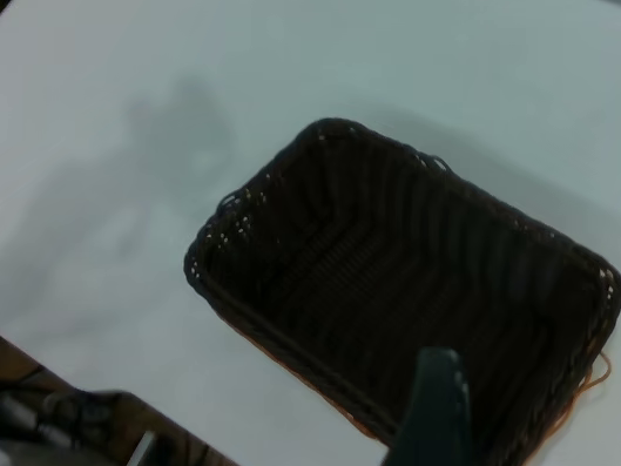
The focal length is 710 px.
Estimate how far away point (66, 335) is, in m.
0.738
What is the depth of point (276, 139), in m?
0.767
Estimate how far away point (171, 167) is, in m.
0.782
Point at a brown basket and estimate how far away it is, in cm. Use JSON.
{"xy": [356, 255], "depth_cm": 68.7}
